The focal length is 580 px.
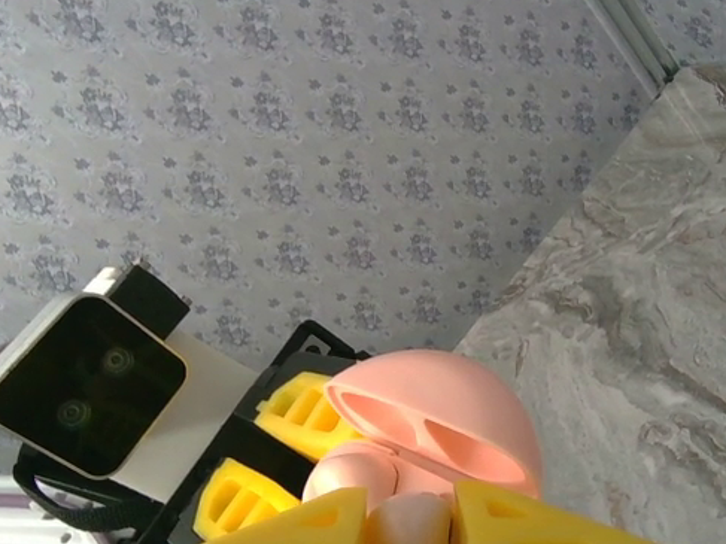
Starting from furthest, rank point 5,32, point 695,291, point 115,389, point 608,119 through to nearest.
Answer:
point 608,119 > point 5,32 > point 695,291 > point 115,389

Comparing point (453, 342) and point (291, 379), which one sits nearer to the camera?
point (291, 379)

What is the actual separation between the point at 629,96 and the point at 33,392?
860 mm

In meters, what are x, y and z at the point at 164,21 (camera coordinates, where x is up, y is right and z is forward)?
(0.261, -0.206, 0.630)

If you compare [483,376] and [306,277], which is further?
[306,277]

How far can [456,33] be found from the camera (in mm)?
722

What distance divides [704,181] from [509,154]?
10.11 inches

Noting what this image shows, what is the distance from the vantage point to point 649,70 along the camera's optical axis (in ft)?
2.636

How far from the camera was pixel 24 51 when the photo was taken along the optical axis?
23.72 inches

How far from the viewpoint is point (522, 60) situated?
75.6 centimetres

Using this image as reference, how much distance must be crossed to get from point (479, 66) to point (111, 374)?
678 mm

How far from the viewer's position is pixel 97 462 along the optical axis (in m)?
0.169

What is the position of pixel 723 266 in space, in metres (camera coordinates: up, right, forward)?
(0.006, 0.334, 0.514)

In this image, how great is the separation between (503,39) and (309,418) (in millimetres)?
707

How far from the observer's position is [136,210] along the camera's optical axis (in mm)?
665

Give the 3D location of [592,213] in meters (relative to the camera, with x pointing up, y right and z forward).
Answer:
(0.072, 0.285, 0.705)

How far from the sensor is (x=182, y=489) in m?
0.176

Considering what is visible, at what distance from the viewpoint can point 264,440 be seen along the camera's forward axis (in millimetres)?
172

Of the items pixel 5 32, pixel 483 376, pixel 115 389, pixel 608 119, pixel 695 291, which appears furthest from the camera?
pixel 608 119

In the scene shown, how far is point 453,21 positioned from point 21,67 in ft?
1.560

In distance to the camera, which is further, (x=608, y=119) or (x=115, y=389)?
(x=608, y=119)

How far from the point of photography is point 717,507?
0.393m

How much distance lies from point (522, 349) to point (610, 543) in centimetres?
60.9
